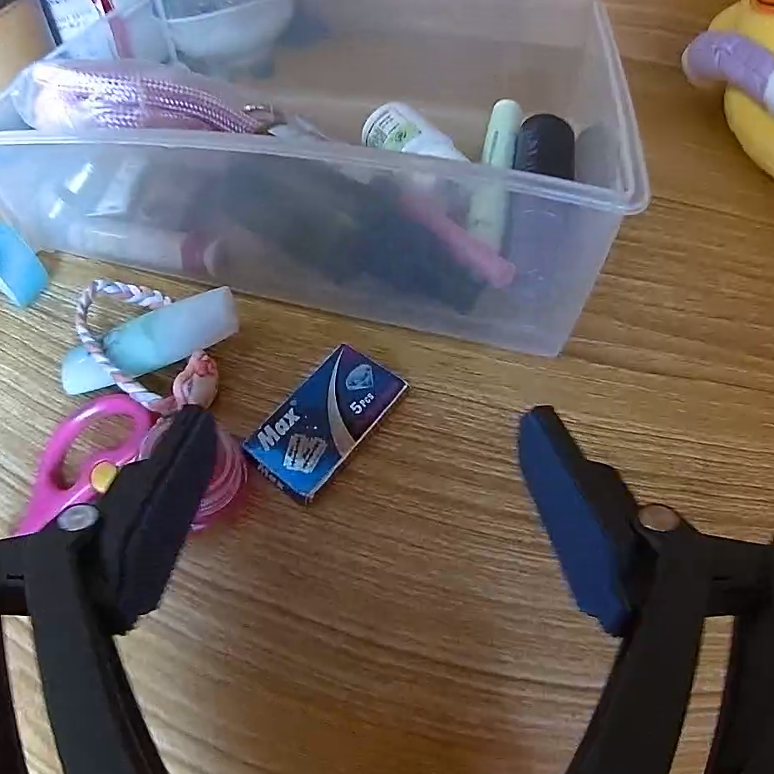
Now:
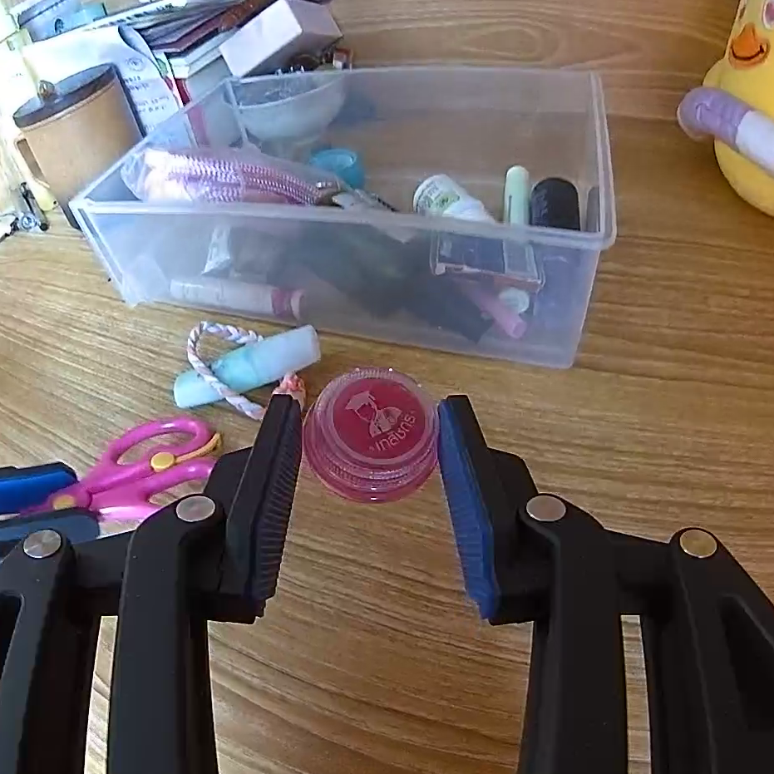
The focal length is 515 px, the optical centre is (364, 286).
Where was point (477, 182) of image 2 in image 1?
[443, 114]
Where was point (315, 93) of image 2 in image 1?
[257, 4]
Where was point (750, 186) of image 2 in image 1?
[767, 149]
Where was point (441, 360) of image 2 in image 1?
[393, 337]
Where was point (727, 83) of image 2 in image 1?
[750, 29]
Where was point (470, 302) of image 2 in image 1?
[442, 265]
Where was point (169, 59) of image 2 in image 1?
out of view
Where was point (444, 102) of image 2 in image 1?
[409, 17]
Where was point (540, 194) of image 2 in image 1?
[528, 133]
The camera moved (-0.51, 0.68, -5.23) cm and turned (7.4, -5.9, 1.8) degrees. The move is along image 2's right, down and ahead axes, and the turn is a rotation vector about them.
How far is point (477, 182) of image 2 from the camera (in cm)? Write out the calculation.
Match in image 1: (443, 114)
Lens distortion: too large to triangulate
Depth: about 31.7 cm
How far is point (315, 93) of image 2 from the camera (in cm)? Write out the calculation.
Match in image 1: (257, 4)
Lens distortion: too large to triangulate
Depth: about 32.9 cm
